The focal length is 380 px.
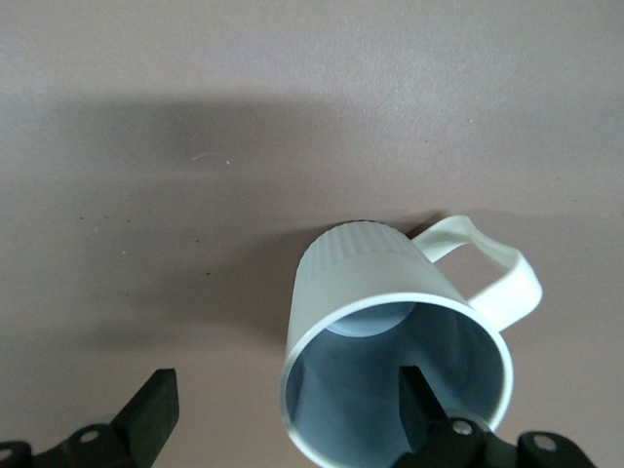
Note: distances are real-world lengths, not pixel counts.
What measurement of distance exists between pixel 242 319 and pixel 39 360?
5.34 inches

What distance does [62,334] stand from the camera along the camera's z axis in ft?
0.769

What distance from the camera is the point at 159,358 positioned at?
0.790ft

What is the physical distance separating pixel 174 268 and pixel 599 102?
0.813ft

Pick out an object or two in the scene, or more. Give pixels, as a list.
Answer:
- cup (395, 366)

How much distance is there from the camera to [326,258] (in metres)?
0.178

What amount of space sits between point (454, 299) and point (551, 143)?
0.124m

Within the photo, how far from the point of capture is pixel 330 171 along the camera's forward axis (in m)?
0.204

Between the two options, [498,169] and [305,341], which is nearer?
[305,341]

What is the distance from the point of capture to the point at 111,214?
210mm

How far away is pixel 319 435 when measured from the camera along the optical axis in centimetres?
15.7

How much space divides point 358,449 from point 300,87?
17.0 cm

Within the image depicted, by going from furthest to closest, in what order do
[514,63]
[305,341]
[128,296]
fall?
[128,296] > [514,63] > [305,341]

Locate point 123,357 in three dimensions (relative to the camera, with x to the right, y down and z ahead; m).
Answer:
(-0.123, 0.078, 0.240)

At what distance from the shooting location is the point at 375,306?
0.221 metres

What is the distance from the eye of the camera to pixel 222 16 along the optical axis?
17.9 centimetres

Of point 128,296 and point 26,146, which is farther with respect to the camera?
point 128,296

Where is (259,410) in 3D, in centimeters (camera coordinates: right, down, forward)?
(-3.7, 11.9, 25.5)
